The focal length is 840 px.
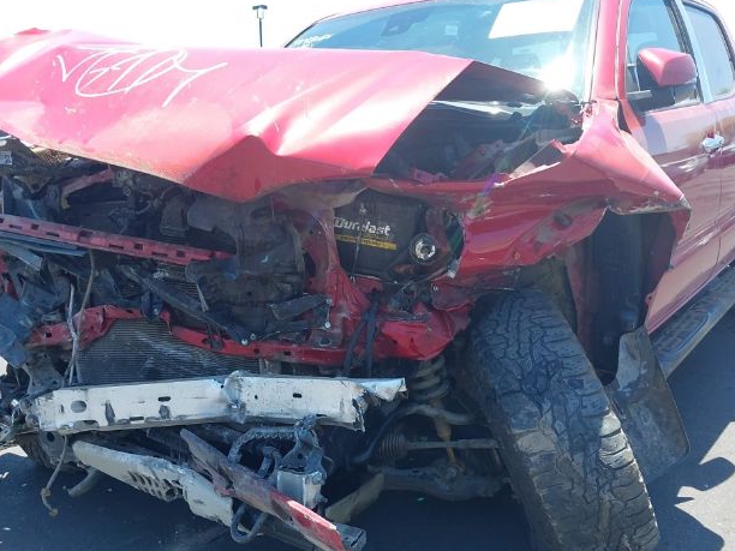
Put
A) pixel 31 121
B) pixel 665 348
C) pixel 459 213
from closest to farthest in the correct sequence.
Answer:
pixel 459 213, pixel 31 121, pixel 665 348

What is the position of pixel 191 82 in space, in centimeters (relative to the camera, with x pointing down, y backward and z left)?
(-63, -278, 58)

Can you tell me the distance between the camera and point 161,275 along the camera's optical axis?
2.94 metres

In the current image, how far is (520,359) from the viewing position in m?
2.77

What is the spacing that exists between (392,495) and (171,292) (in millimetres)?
1326

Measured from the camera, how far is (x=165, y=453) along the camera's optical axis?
10.1ft

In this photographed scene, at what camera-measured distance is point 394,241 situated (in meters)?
2.69

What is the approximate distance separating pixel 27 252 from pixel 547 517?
81.9 inches

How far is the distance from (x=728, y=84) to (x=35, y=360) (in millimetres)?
4105

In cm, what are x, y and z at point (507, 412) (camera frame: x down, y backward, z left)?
(45, -271, -46)

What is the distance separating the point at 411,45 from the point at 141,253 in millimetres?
1719

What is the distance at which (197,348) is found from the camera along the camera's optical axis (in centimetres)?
297

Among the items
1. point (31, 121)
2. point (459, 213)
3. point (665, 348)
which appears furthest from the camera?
point (665, 348)

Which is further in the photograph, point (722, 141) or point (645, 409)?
point (722, 141)

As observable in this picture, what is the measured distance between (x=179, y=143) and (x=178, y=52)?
72cm

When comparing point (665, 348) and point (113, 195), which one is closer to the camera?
point (113, 195)

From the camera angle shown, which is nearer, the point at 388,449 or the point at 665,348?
the point at 388,449

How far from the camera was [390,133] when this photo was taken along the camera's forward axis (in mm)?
2301

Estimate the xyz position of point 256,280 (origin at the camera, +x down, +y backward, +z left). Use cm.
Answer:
(2, -281, 37)

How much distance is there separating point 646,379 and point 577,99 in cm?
122

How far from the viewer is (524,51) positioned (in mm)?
3484

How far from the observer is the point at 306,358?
110 inches

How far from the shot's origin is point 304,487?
8.01ft
